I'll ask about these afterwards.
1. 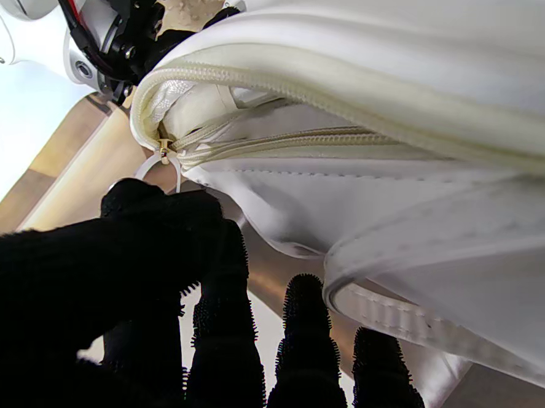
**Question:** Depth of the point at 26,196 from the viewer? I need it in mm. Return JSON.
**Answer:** {"estimate_mm": 967}

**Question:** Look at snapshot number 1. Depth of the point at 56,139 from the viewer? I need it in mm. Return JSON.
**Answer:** {"estimate_mm": 955}

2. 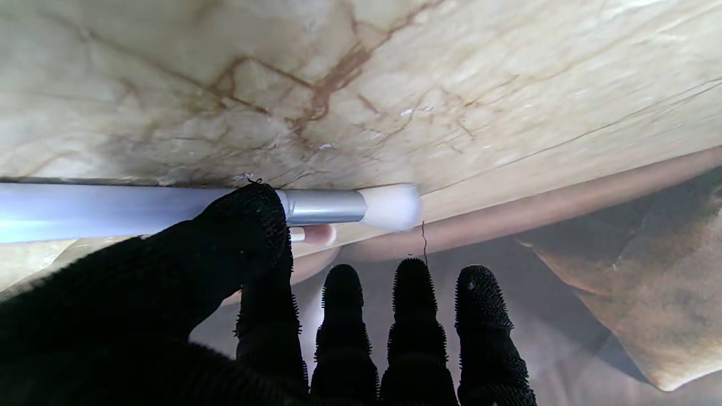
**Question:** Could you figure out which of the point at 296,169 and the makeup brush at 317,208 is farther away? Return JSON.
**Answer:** {"estimate": "makeup brush at 317,208"}

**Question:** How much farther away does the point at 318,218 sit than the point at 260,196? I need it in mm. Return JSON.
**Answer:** {"estimate_mm": 49}

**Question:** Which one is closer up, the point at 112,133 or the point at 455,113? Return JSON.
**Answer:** {"estimate": "point at 112,133"}

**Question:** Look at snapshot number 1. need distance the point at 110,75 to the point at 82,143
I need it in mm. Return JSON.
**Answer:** {"estimate_mm": 900}

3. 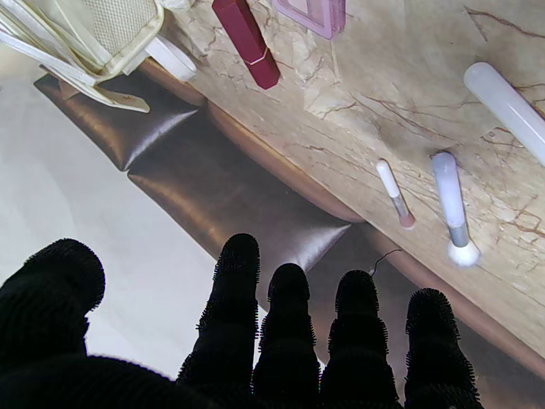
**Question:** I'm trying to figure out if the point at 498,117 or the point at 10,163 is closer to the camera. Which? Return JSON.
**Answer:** {"estimate": "point at 498,117"}

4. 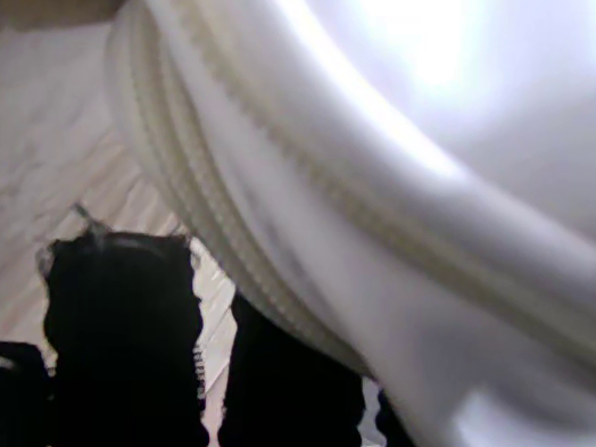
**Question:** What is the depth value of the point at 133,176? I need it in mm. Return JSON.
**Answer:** {"estimate_mm": 119}

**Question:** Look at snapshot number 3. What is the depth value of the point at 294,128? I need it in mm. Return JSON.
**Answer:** {"estimate_mm": 407}

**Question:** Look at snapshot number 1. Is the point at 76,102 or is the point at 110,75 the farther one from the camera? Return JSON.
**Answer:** {"estimate": "point at 76,102"}

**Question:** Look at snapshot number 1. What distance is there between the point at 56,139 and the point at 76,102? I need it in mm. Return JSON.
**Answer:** {"estimate_mm": 127}

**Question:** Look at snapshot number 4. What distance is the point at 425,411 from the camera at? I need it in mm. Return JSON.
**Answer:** {"estimate_mm": 78}

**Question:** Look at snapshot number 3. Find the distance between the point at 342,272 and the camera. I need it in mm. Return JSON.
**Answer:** {"estimate_mm": 495}

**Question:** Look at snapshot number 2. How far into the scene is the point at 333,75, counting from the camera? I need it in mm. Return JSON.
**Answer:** {"estimate_mm": 63}

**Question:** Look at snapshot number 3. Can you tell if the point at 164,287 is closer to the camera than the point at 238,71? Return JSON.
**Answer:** {"estimate": false}

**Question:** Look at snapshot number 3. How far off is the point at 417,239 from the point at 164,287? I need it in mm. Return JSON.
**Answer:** {"estimate_mm": 400}

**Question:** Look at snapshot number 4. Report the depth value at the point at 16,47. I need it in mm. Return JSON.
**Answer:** {"estimate_mm": 72}

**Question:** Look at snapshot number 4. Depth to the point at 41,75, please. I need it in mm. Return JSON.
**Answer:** {"estimate_mm": 79}

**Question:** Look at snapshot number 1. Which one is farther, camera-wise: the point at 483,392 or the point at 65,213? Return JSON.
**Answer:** {"estimate": "point at 65,213"}

